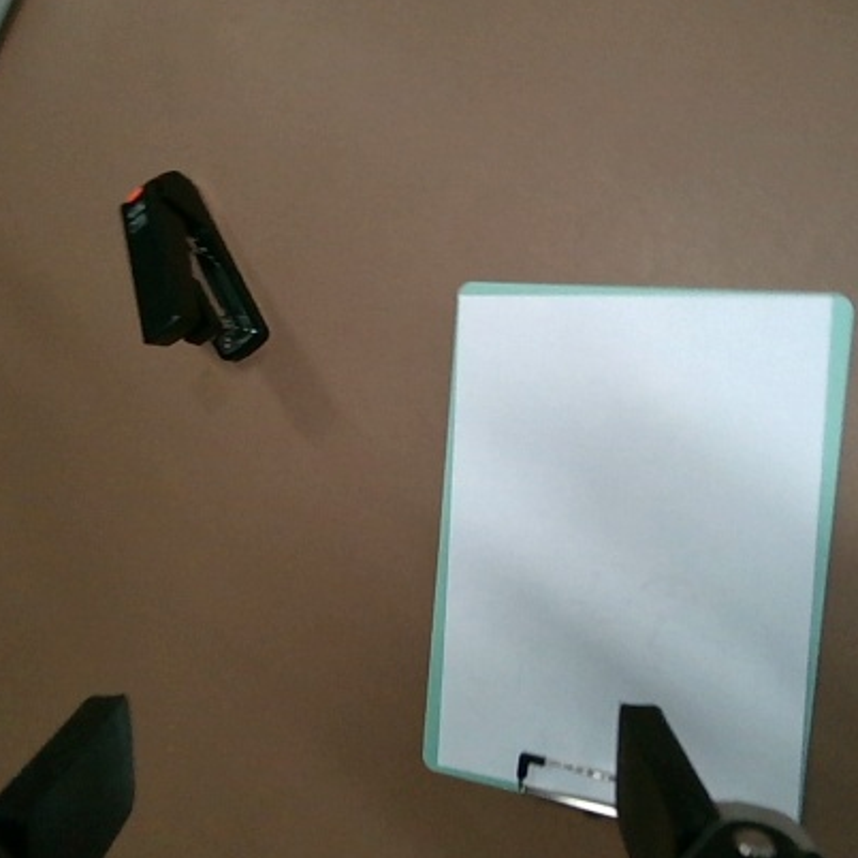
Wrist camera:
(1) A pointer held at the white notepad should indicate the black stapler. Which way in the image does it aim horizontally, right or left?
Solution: left
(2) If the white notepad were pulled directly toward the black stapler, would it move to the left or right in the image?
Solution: left
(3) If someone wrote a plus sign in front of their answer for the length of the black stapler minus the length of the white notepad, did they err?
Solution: yes
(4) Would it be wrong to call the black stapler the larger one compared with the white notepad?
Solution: yes
